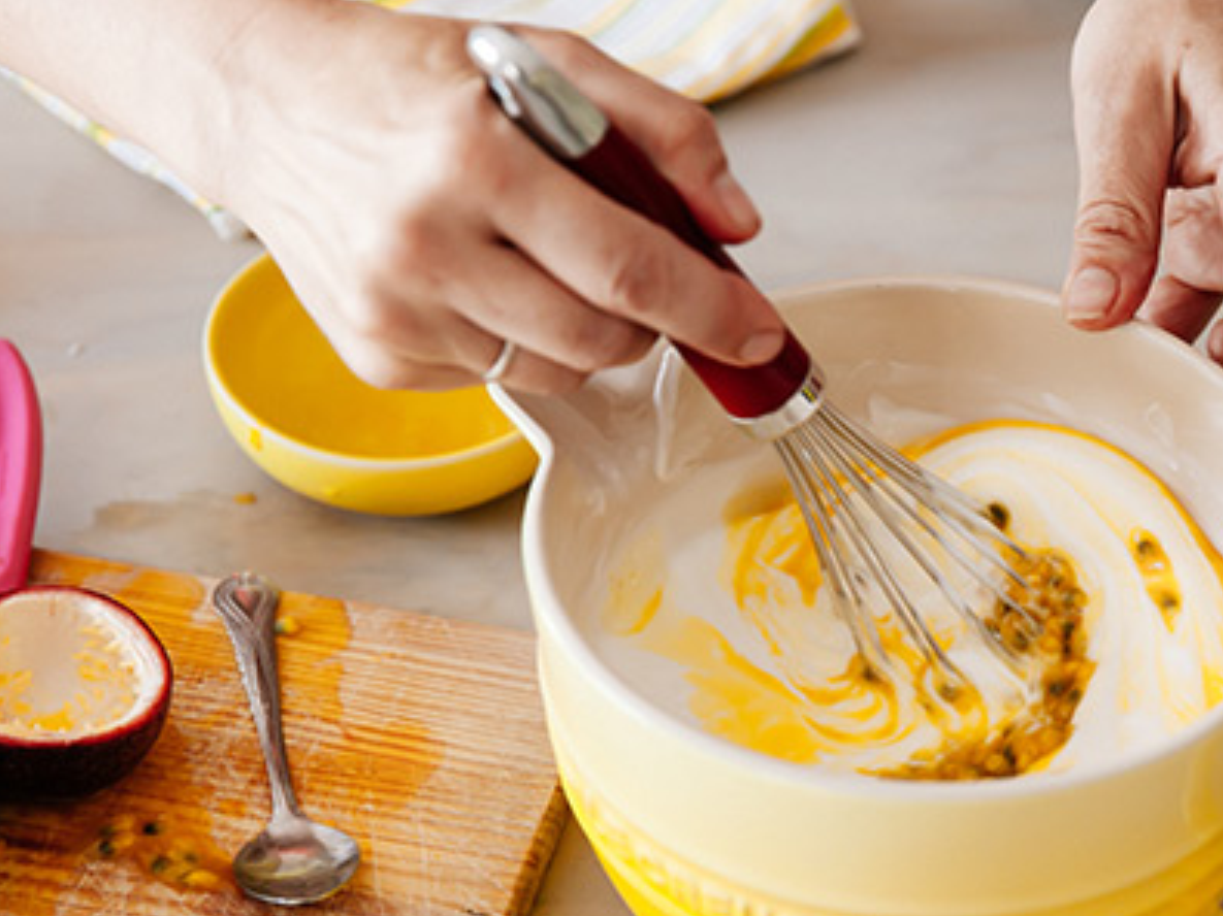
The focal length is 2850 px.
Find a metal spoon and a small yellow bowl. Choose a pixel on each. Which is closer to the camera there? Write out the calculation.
Metal spoon: pixel (289, 830), depth ≈ 76.4 cm
Small yellow bowl: pixel (348, 416), depth ≈ 92.4 cm
Compare the depths: 76.4 < 92.4
Closer: metal spoon
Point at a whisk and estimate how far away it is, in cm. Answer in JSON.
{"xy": [797, 416], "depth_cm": 70.2}
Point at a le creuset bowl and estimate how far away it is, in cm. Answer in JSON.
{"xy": [967, 849], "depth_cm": 63.5}
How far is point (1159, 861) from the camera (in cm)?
65.9
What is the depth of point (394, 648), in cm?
82.5
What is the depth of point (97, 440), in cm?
91.4
